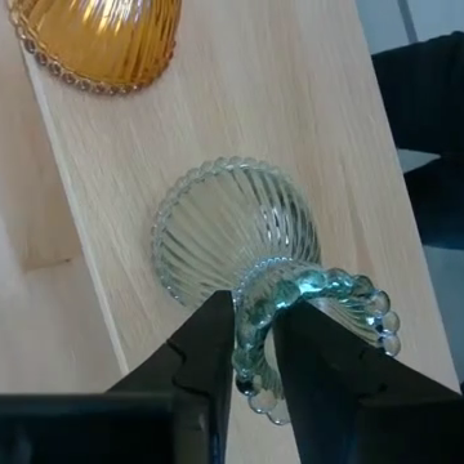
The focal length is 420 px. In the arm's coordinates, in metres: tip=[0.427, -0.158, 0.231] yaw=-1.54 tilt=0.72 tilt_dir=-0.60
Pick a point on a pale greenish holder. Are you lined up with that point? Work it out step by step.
Pale greenish holder: at (233, 231)
Spot straight below the gripper: (254, 308)
Gap right in the picture ≈ 0.011 m, after correcting for the viewing angle (in raw pixels, the point is left of the landing spot)
Gap up in the picture ≈ 0.028 m
Picture right, in the arm's axes = (cos(yaw), sin(yaw)) = (cos(-1.54), sin(-1.54)) = (0.031, -1.000)
Picture up, in the arm's axes = (-sin(yaw), cos(yaw)) = (1.000, 0.031)
Move = gap right × picture right + gap up × picture up = 0.011 × (0.031, -1.000) + 0.028 × (1.000, 0.031) = (0.028, -0.010) m
New position = tip + move = (0.427, -0.158) + (0.028, -0.010) = (0.455, -0.168) m
Length of the move = √(0.028² + (-0.010)²) = 0.030 m
Lined up (within 0.02 m)? 0.030 ≥ 0.02, so no
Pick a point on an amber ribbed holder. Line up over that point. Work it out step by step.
Amber ribbed holder: at (102, 40)
Spot straight below the gripper: (254, 308)
Gap right in the picture ≈ -0.036 m
Gap up in the picture ≈ 0.098 m
Picture right, in the arm's axes = (cos(yaw), sin(yaw)) = (cos(-1.54), sin(-1.54)) = (0.031, -1.000)
Picture up, in the arm's axes = (-sin(yaw), cos(yaw)) = (1.000, 0.031)
Move = gap right × picture right + gap up × picture up = -0.036 × (0.031, -1.000) + 0.098 × (1.000, 0.031) = (0.097, 0.039) m
New position = tip + move = (0.427, -0.158) + (0.097, 0.039) = (0.524, -0.119) m
Length of the move = √(0.097² + 0.039²) = 0.105 m
Lined up to begin with (within 0.02 m)? 0.105 ≥ 0.02, so no
